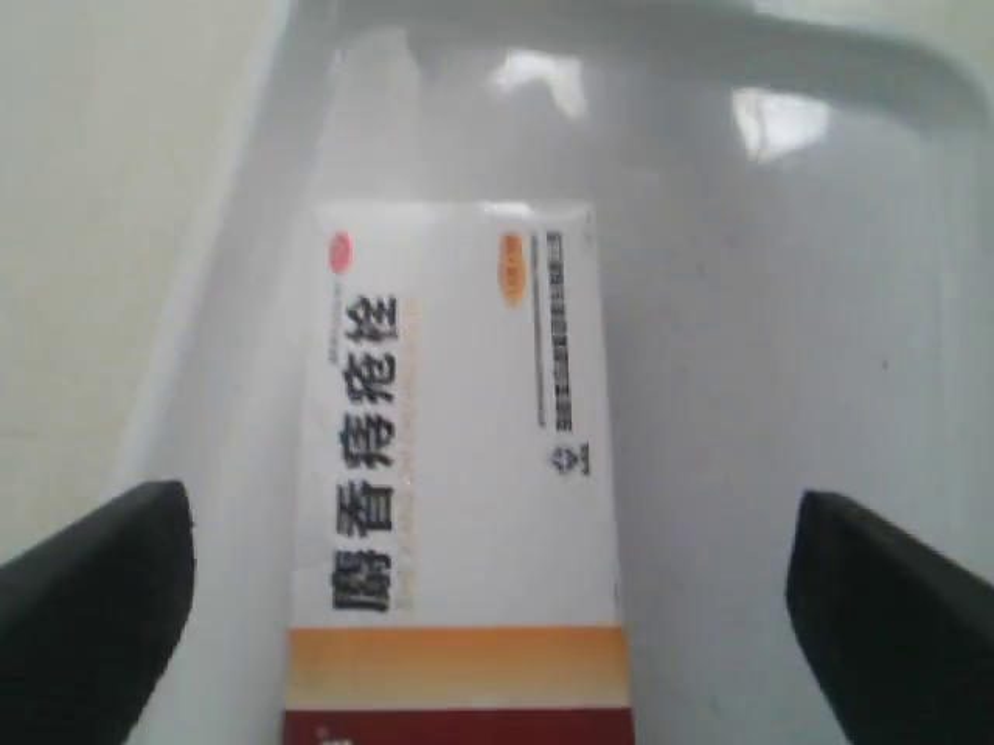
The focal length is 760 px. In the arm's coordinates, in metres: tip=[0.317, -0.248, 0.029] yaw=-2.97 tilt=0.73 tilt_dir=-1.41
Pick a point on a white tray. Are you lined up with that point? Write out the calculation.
White tray: at (777, 311)
Going straight down, the gripper lands at: (498, 567)
Error right in the image ≈ 0.067 m
Error up in the image ≈ 0.059 m
Image right, in the arm's axes = (cos(yaw), sin(yaw)) = (cos(-2.97), sin(-2.97)) = (-0.985, -0.171)
Image up, in the arm's axes = (-sin(yaw), cos(yaw)) = (0.171, -0.985)
Move = error right · image right + error up · image up = 0.067 · (-0.985, -0.171) + 0.059 · (0.171, -0.985) = (-0.056, -0.070) m
Goal = tip + move = (0.317, -0.248) + (-0.056, -0.070) = (0.261, -0.318) m
Distance to move = √((-0.056)² + (-0.070)²) = 0.090 m
Lined up (within 0.02 m)? 0.090 ≥ 0.02, so no
